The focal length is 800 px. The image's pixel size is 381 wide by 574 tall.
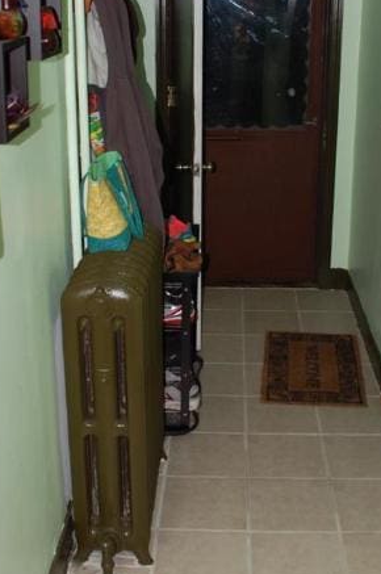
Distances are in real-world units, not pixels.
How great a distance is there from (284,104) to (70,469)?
98.6 inches

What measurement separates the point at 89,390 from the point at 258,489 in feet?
2.90

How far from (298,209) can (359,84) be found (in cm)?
79

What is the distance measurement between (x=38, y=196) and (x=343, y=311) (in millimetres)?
2537

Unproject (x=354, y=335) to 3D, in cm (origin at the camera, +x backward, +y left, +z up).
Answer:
(-408, -83, -25)

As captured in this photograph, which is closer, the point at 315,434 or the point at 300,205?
the point at 315,434

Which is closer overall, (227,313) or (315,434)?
(315,434)

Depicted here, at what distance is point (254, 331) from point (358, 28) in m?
1.69

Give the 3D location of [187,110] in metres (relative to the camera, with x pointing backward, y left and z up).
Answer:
(-3.52, 0.02, 0.78)

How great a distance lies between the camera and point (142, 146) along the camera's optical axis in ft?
9.15

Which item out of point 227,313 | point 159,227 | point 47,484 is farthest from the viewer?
point 227,313

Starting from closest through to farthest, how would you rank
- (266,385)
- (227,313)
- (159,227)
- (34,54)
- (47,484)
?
(34,54)
(47,484)
(159,227)
(266,385)
(227,313)

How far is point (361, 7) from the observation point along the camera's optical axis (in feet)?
13.3

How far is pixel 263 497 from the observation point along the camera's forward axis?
2.92 meters

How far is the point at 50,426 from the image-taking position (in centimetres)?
239

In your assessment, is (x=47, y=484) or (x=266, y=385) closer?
(x=47, y=484)

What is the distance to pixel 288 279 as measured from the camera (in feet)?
15.3

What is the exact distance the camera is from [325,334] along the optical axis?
4.10 m

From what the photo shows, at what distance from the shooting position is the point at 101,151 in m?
2.72

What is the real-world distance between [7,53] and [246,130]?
295 cm

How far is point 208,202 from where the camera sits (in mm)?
4535

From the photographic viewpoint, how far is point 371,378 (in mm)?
3676

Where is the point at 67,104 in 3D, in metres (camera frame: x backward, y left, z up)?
(-2.42, 0.38, 0.56)
